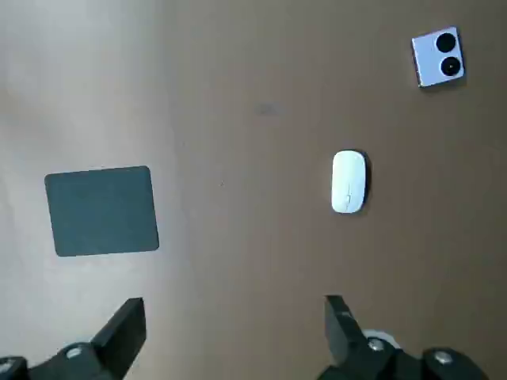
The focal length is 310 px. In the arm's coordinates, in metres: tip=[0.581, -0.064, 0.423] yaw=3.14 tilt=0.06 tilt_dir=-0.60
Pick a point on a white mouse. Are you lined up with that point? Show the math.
White mouse: at (349, 162)
Spot straight below the gripper: (261, 201)
Offset right in the image ≈ 0.157 m
Offset up in the image ≈ 0.070 m
Image right, in the arm's axes = (cos(yaw), sin(yaw)) = (cos(3.14), sin(3.14)) = (-1.000, 0.002)
Image up, in the arm's axes = (-sin(yaw), cos(yaw)) = (-0.002, -1.000)
Move = offset right * image right + offset up * image up = 0.157 * (-1.000, 0.002) + 0.070 * (-0.002, -1.000) = (-0.157, -0.070) m
Goal = tip + move = (0.581, -0.064) + (-0.157, -0.070) = (0.424, -0.134) m
Distance to move = sqrt((-0.157)^2 + (-0.070)^2) = 0.172 m
Lined up (within 0.02 m)? 0.172 >= 0.02, so no
